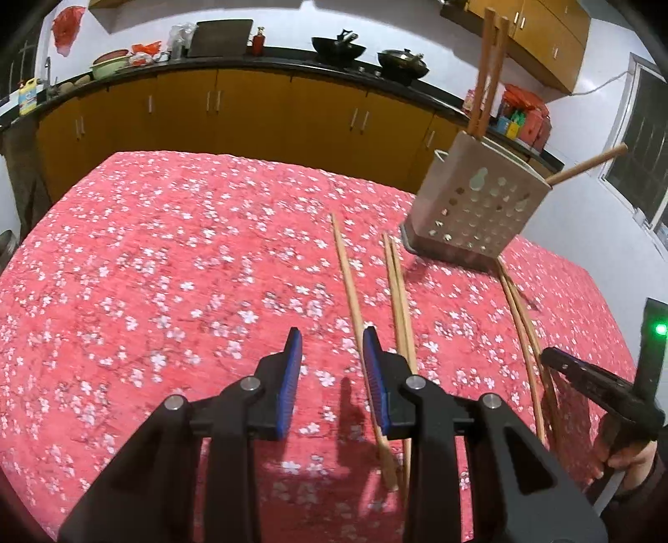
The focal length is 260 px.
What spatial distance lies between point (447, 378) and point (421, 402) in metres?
0.132

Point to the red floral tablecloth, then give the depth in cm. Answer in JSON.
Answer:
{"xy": [167, 271], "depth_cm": 17.9}

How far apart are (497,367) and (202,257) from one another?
11.13 inches

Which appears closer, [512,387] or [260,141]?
[512,387]

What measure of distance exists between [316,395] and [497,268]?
30.1 cm

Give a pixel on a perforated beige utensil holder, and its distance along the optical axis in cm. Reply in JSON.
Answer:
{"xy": [471, 204], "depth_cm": 22.4}

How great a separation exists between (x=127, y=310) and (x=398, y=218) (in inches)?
12.13

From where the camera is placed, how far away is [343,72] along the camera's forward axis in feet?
3.114

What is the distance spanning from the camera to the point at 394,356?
3.71 inches

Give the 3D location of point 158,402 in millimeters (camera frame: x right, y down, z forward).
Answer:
(-106, 78, 114)

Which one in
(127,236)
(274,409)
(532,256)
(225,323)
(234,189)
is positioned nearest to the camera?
(274,409)

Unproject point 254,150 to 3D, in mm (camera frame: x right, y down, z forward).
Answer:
(-420, -654, 1217)

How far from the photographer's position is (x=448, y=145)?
122.1 centimetres

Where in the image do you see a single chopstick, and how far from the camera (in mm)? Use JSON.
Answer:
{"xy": [348, 279], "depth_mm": 219}

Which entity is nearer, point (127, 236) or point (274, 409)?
point (274, 409)

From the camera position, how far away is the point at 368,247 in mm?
263

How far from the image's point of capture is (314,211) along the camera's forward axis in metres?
0.281

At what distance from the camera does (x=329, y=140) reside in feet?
3.970

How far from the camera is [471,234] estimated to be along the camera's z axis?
0.252 metres

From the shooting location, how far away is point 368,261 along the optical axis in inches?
9.74
